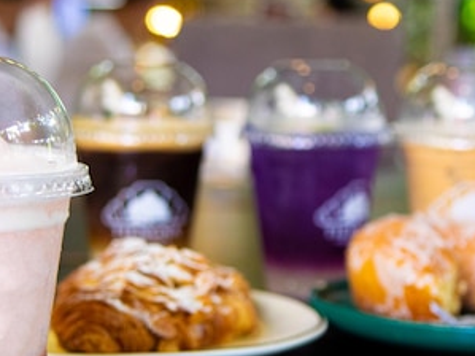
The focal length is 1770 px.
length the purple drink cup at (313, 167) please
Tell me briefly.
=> Roughly 15.5 centimetres.
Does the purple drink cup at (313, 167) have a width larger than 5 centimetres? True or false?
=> True.
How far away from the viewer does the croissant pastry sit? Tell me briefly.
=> Around 91.5 centimetres.
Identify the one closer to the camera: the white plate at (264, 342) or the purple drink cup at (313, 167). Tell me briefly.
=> Closer: the white plate
